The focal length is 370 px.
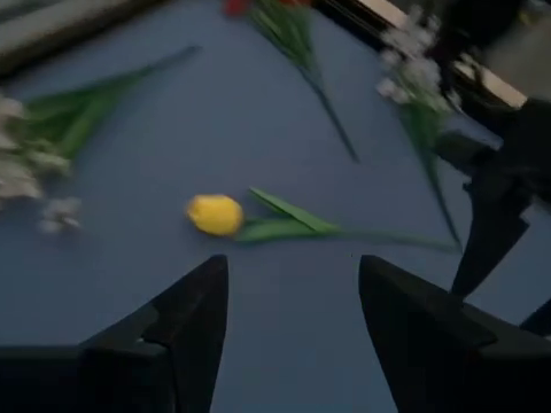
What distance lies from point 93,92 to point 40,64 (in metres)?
0.080

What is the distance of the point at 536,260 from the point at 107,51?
59.7 centimetres

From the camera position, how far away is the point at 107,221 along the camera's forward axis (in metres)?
0.317

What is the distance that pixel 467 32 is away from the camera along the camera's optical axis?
0.557 metres

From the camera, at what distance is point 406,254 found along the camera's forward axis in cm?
42.2

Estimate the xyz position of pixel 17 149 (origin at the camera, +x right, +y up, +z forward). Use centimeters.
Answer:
(-21.4, 4.7, 29.8)

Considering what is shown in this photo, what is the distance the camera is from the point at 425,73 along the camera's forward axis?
22.70 inches

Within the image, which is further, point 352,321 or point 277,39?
point 277,39

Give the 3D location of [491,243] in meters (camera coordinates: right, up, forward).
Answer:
(0.136, -0.024, 0.237)

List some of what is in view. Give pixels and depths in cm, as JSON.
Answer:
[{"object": "yellow tulip", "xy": [215, 215], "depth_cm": 32.4}]

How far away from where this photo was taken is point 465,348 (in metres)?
0.060

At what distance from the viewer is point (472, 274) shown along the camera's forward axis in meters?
0.241

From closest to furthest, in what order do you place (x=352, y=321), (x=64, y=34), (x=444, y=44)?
1. (x=352, y=321)
2. (x=64, y=34)
3. (x=444, y=44)

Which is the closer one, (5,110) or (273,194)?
(5,110)

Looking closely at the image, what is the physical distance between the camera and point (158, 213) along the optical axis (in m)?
0.339

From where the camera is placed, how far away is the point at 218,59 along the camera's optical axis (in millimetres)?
478

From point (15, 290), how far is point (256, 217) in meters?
0.211

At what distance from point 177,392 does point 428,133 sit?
0.550 metres
